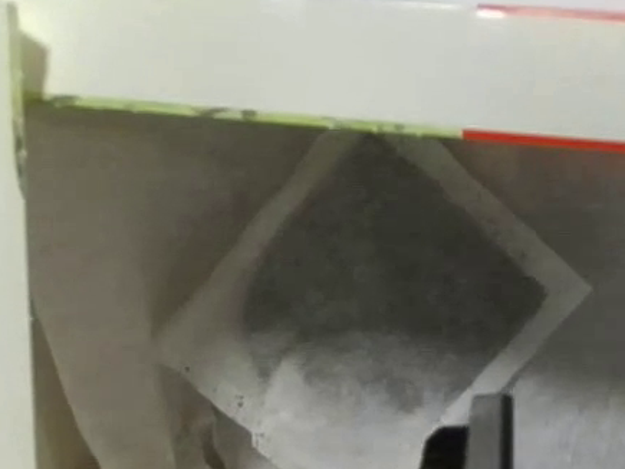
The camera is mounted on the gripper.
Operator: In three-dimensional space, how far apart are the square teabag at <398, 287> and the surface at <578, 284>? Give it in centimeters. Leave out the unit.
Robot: 4.0
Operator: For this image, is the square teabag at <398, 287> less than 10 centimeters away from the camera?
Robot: nope
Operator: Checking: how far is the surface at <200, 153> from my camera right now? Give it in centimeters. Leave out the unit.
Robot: 24.4
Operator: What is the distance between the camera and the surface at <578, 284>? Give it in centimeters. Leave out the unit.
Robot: 21.2
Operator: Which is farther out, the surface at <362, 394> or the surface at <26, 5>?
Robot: surface at <362, 394>
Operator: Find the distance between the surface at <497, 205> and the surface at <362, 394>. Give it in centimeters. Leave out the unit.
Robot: 5.2
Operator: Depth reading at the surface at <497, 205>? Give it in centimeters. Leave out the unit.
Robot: 22.0
